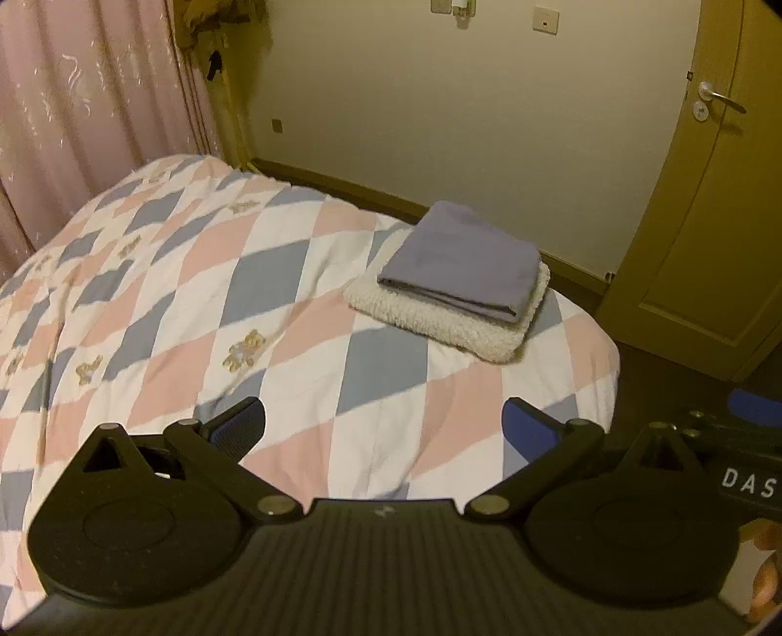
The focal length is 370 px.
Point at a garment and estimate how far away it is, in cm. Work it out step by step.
Pixel: (460, 261)
Opposite edges: (405, 240), (536, 280)
Span in the image = sqrt((536 - 405)^2 + (280 - 240)^2) = 137 px
Actual span: about 21.8 cm
Depth = focal length * actual span / span in the image = 370 * 21.8 / 137 = 58.9 cm
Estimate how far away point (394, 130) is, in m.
1.520
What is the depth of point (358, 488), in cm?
42.2
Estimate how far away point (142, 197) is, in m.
0.905
